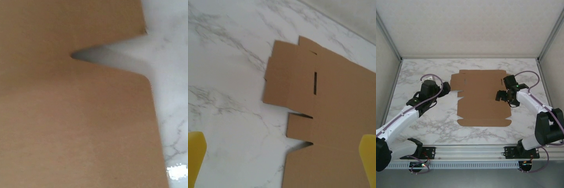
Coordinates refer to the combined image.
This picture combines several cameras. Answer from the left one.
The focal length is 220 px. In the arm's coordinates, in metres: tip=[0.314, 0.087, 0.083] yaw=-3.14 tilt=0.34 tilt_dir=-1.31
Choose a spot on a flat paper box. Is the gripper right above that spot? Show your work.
Flat paper box: at (33, 100)
Where the gripper would land: (99, 135)
Gap right in the image ≈ -0.049 m
Gap up in the image ≈ 0.026 m
Image right, in the arm's axes = (cos(yaw), sin(yaw)) = (cos(-3.14), sin(-3.14)) = (-1.000, -0.002)
Image up, in the arm's axes = (-sin(yaw), cos(yaw)) = (0.002, -1.000)
Move = gap right × image right + gap up × image up = -0.049 × (-1.000, -0.002) + 0.026 × (0.002, -1.000) = (0.049, -0.026) m
Goal = tip + move = (0.314, 0.087) + (0.049, -0.026) = (0.363, 0.061) m
Length of the move = √(0.049² + (-0.026)²) = 0.055 m
Lined up (within 0.02 m)? 0.055 ≥ 0.02, so no
